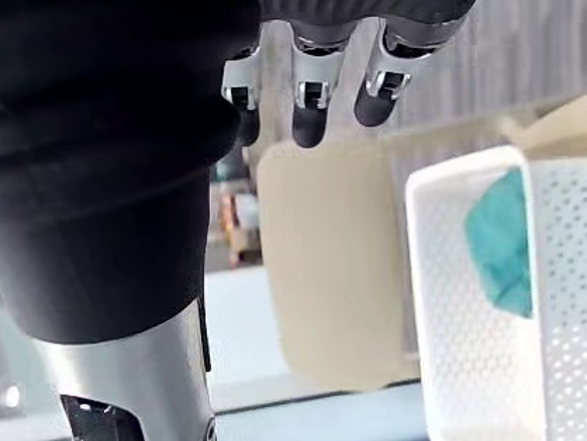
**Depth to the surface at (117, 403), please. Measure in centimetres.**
Around 5.8 centimetres.

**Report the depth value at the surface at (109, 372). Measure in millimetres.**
Around 56 millimetres.

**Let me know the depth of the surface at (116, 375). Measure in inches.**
Around 2.2 inches.

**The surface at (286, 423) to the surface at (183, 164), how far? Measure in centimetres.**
Around 82.2 centimetres.

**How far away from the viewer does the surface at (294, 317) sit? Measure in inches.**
Around 25.9 inches.

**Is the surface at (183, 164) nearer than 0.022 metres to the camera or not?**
No.

